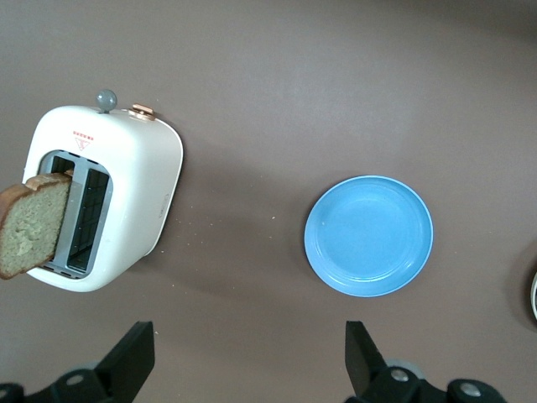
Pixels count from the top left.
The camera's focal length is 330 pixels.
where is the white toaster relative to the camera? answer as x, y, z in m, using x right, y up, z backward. (-0.160, 0.014, -0.382)
